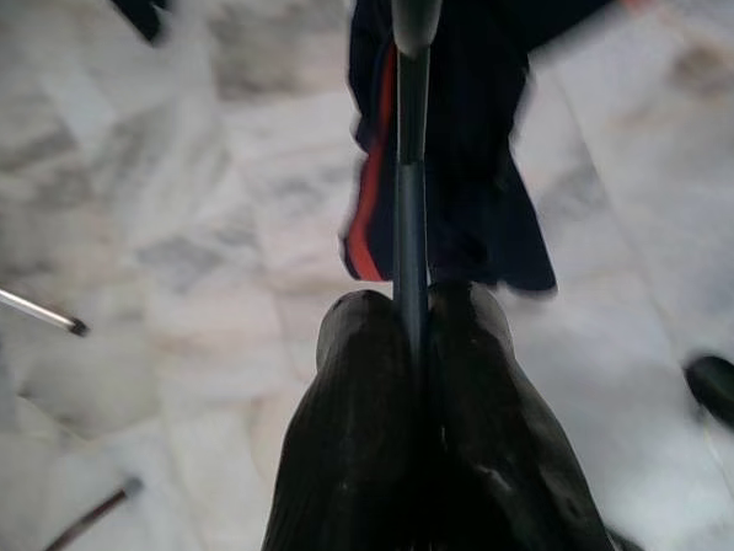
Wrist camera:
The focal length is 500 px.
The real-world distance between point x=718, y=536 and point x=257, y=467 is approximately 687 millimeters.
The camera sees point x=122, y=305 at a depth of 975 millimeters.
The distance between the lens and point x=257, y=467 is 850 millimeters.
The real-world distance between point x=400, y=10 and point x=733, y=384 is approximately 791 millimeters.
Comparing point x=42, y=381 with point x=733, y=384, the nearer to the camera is point x=733, y=384.
